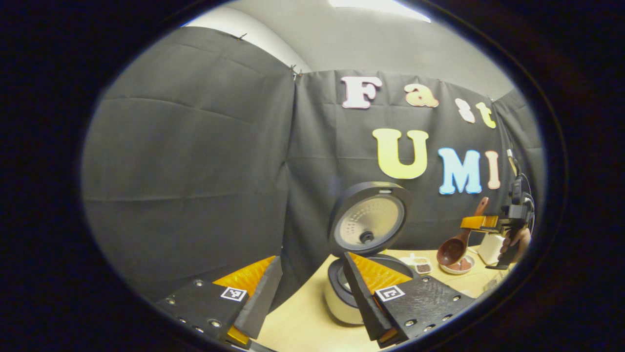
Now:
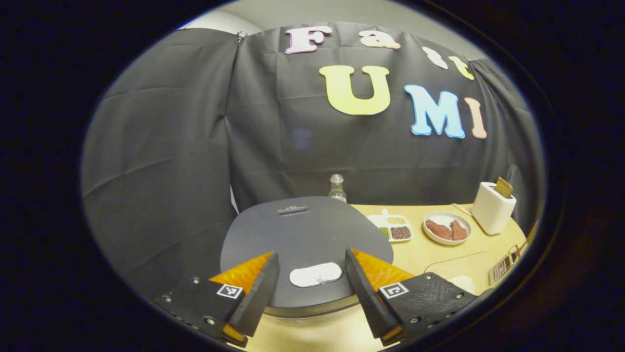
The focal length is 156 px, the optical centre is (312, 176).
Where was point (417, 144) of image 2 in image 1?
[442, 201]
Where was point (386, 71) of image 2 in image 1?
[426, 136]
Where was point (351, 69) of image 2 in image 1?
[399, 134]
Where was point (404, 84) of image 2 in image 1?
[438, 147]
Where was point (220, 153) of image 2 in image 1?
[278, 195]
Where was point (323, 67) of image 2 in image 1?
[376, 129]
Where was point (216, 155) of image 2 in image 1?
[274, 197]
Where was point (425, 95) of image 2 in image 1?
[454, 157]
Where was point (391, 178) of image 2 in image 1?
[419, 229]
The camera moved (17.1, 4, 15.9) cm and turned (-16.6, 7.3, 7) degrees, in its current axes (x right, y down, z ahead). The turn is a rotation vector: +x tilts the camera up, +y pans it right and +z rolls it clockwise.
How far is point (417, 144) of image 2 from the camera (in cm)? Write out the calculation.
Same point in image 1: (442, 201)
Lens distortion: too large to triangulate
Depth ~ 60.5 cm
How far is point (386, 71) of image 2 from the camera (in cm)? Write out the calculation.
Same point in image 1: (426, 136)
Lens distortion: too large to triangulate
Depth ~ 53.5 cm
